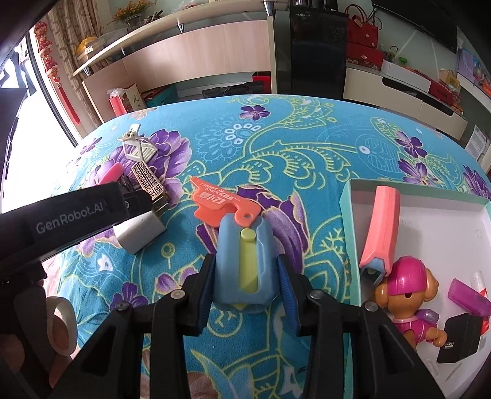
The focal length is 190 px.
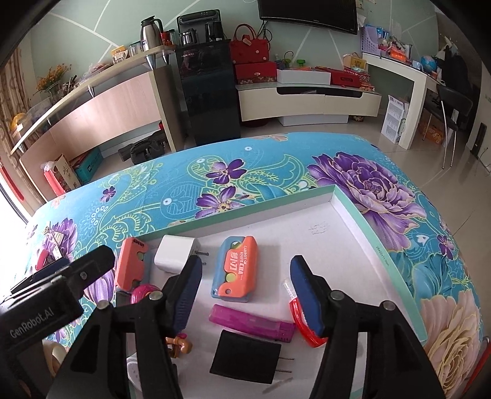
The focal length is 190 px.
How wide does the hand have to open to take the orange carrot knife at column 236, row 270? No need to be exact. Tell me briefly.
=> 0.04 m or so.
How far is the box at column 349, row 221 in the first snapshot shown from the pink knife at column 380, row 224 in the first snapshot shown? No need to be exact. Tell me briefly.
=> About 0.03 m apart.
